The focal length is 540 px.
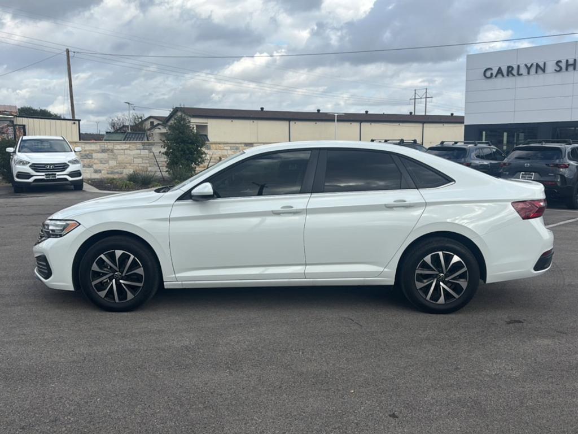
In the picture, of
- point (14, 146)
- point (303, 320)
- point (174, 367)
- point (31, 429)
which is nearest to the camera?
point (31, 429)

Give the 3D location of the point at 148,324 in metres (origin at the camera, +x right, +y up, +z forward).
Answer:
(-1.33, -1.01, 5.07)

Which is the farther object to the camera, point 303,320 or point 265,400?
point 303,320

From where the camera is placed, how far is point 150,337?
475cm

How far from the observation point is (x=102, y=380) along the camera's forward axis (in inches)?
154

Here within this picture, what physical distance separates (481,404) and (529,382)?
0.57 metres

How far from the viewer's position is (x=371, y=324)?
511cm

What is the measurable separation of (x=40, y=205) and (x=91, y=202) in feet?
33.6

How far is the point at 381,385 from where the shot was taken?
152 inches

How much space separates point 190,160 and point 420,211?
18769 mm

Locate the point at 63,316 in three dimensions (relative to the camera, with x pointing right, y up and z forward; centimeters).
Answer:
(-222, -97, 529)

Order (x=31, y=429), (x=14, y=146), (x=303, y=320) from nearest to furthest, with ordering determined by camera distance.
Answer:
1. (x=31, y=429)
2. (x=303, y=320)
3. (x=14, y=146)

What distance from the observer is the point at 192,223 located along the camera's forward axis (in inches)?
205

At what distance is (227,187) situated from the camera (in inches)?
211

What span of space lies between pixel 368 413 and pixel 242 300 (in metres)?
2.59

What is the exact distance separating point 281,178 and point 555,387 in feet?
9.85

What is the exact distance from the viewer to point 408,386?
383 centimetres

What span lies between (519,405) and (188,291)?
3.76 m

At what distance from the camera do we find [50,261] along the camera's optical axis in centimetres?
527

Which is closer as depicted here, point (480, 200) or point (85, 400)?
point (85, 400)

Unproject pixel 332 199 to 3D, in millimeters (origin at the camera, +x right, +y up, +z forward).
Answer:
(431, 175, 5301)

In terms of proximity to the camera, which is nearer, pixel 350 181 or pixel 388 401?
pixel 388 401

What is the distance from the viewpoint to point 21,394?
3676 millimetres
